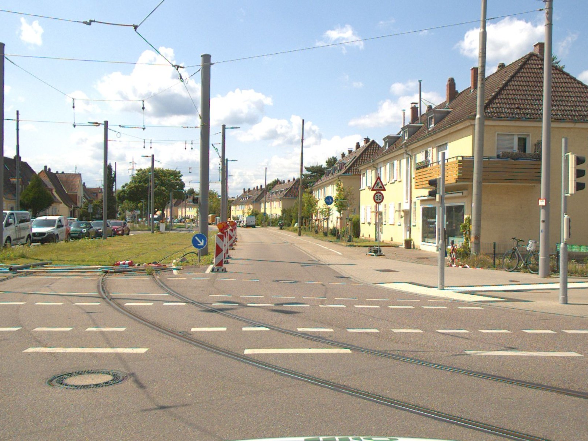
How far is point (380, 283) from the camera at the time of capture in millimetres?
17062

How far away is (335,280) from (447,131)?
15511 millimetres

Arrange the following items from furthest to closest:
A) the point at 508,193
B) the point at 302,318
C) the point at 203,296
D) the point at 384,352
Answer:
the point at 508,193 → the point at 203,296 → the point at 302,318 → the point at 384,352

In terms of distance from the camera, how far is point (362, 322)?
377 inches

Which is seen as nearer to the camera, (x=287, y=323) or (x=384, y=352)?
(x=384, y=352)

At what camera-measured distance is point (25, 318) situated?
9516 millimetres

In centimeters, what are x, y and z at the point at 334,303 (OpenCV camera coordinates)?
(84, 163, 1225)

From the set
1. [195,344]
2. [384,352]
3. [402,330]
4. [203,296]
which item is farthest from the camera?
[203,296]

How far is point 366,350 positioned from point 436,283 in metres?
10.2

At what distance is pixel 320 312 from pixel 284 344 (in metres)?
2.95

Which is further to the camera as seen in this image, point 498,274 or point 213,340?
point 498,274

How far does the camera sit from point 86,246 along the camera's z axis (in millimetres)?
36355

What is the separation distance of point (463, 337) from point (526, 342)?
839 mm

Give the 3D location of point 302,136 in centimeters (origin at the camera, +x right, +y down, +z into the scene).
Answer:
(96, -868, 6453)

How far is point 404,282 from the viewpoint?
56.3 ft

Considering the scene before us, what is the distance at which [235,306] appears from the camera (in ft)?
36.9

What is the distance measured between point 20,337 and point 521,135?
83.5ft

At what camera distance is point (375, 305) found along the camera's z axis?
38.8 ft

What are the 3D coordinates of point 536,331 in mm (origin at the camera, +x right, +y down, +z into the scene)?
(3718, 1627, 8957)

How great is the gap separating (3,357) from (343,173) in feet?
194

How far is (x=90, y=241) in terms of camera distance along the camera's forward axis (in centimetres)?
3807

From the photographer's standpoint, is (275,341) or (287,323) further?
(287,323)

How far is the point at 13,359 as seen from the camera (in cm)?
659
